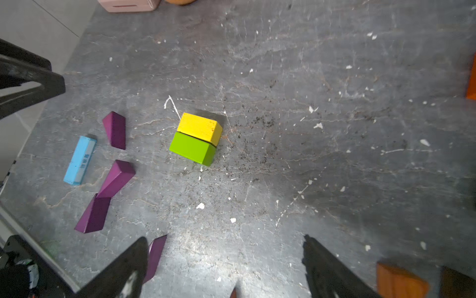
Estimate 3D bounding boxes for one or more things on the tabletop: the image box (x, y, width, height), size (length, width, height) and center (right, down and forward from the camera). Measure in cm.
1. green block: [169, 132, 47, 34], [6.1, 2.9, 3.1], [-6.6, 0.1, 25.1] cm
2. yellow block: [177, 113, 46, 34], [6.1, 3.0, 3.1], [-5.5, -2.6, 25.5] cm
3. purple triangular block: [97, 160, 38, 38], [6.4, 2.6, 2.9], [-20.0, 5.2, 27.0] cm

